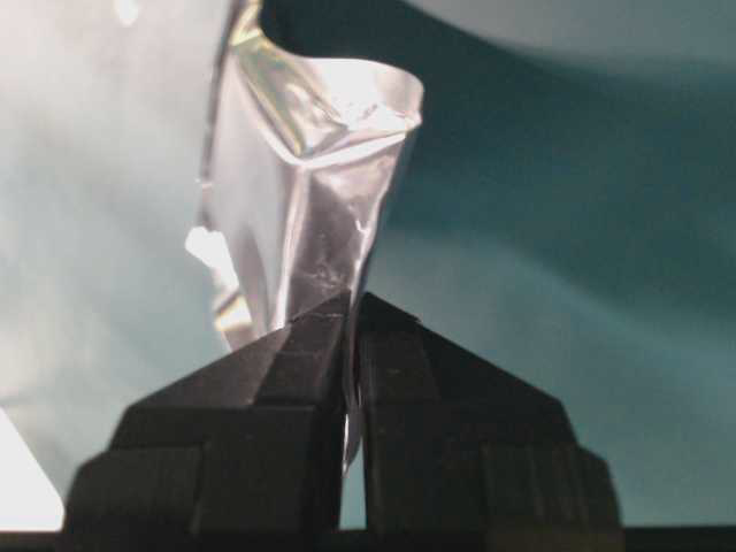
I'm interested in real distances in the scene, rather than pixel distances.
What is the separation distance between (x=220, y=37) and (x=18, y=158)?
19.6 centimetres

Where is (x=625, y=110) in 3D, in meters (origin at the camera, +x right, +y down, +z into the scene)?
(0.063, -0.042, 0.179)

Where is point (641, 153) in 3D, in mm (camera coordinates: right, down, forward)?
(66, -32, 179)

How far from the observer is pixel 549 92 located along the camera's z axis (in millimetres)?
192

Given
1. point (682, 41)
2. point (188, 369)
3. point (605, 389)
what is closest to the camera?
point (682, 41)

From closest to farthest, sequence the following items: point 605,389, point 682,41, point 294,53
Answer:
point 682,41, point 605,389, point 294,53

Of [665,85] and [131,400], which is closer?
[665,85]

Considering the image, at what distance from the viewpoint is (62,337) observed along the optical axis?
41.3cm

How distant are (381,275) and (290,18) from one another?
93 mm

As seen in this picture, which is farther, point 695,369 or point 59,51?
point 59,51

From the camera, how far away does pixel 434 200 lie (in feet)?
0.732

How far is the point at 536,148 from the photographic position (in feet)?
0.647

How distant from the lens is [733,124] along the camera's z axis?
164mm

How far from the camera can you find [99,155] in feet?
1.164

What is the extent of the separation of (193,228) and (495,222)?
0.148m

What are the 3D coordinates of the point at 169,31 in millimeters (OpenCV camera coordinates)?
(-78, -103, 301)

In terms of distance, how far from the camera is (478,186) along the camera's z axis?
212 mm

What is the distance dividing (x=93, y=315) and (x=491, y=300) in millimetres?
244

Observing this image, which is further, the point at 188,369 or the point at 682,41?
the point at 188,369

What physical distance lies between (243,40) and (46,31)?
163 millimetres

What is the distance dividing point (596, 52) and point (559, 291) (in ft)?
0.200

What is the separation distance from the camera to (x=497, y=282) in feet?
0.697

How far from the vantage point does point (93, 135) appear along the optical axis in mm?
355
